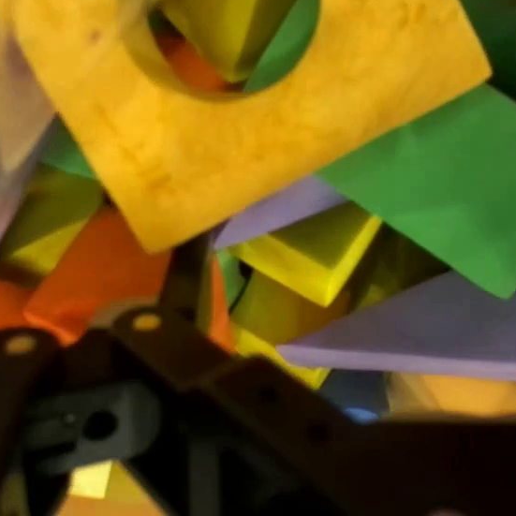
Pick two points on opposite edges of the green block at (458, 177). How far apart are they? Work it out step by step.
Physical span ≈ 3.6 cm
Edge pixels: (416, 241), (511, 100)
Apparent span = √((511 - 416)² + (241 - 100)²) = 170 px
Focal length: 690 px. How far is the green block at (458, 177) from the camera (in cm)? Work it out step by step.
Depth = focal length · physical span / apparent span = 690 · 3.6 / 170 = 14.6 cm
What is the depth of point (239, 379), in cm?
9.2
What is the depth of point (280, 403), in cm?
8.8
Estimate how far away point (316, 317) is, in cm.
20.9
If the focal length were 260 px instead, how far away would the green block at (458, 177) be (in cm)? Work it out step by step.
Depth = focal length · physical span / apparent span = 260 · 3.6 / 170 = 5.5 cm
